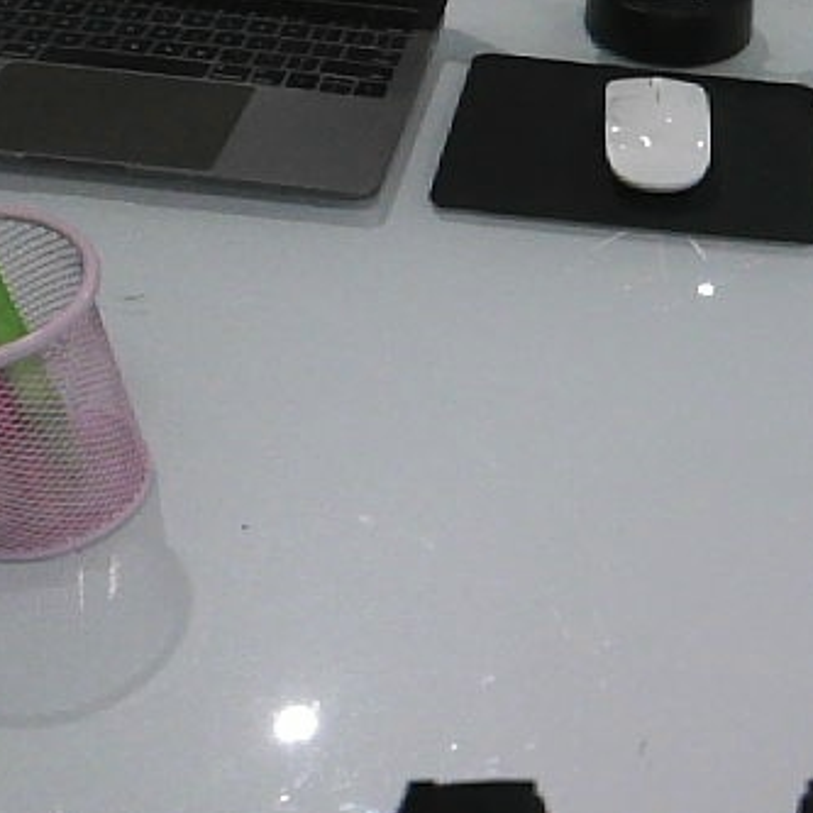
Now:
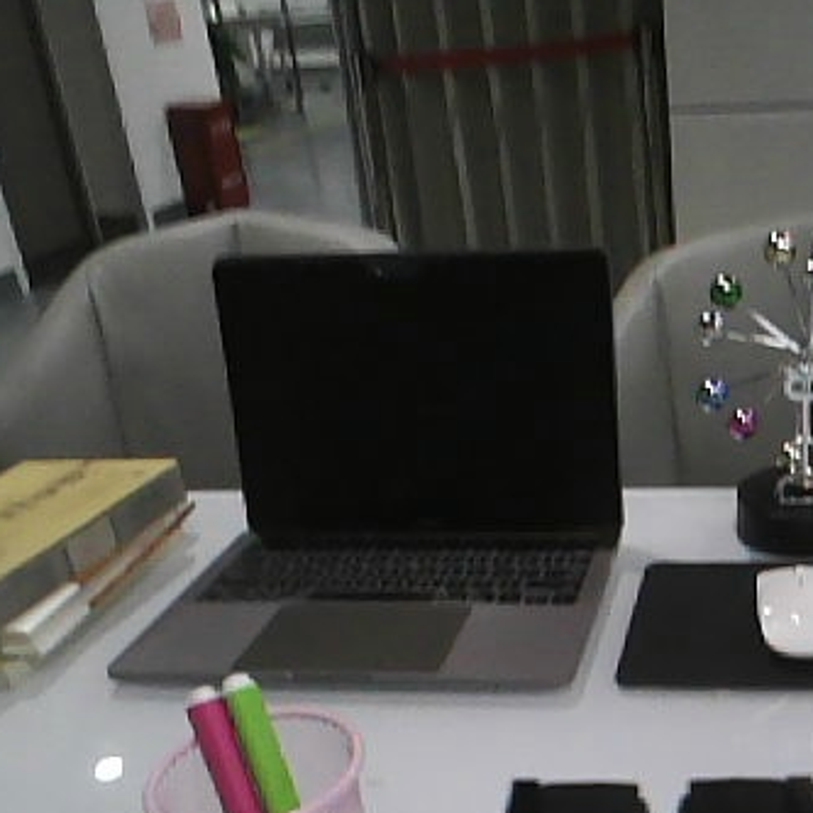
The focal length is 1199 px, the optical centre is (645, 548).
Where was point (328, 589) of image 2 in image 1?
[69, 46]
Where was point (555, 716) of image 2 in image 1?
[355, 235]
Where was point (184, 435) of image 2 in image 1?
out of view
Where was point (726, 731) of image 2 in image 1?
[557, 270]
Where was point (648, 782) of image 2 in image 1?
[464, 324]
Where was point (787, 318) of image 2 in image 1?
out of view
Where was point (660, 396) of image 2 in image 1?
out of view
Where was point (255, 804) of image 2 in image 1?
out of view
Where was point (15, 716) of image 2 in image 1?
out of view
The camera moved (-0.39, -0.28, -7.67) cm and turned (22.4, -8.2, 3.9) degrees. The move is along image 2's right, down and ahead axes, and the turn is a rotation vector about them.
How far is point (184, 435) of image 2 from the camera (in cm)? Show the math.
Same point in image 1: out of view, so can't triangulate
Estimated depth: about 130.7 cm
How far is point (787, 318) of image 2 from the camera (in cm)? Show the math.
Same point in image 1: out of view, so can't triangulate
Estimated depth: about 113.0 cm
